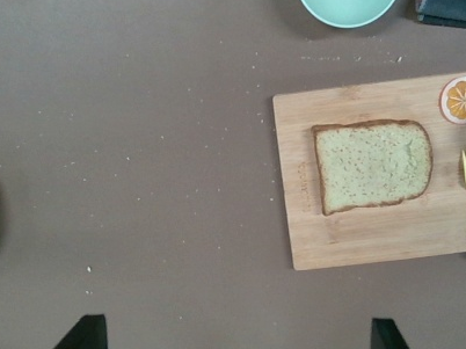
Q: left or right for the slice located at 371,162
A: Right
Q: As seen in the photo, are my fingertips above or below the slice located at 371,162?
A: Below
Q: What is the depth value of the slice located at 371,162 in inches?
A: 21.8in
